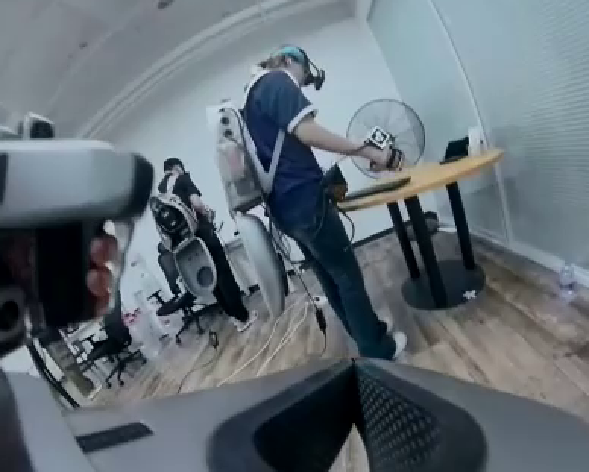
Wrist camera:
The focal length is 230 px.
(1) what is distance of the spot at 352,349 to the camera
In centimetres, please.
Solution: 115.2 centimetres
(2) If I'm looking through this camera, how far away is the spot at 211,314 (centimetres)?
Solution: 290.7 centimetres
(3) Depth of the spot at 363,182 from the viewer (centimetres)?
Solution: 245.3 centimetres
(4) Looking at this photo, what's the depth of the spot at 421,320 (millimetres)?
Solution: 1078 millimetres
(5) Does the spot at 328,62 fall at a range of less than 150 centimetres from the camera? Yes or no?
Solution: No
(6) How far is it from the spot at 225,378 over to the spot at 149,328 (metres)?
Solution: 1.956 metres
